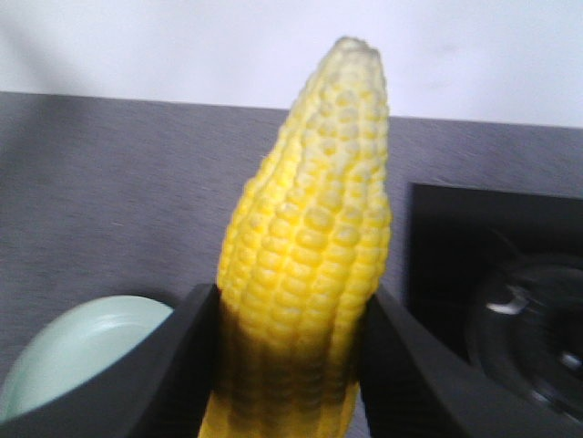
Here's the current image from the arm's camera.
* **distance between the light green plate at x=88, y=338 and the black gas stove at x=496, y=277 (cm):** 40.5
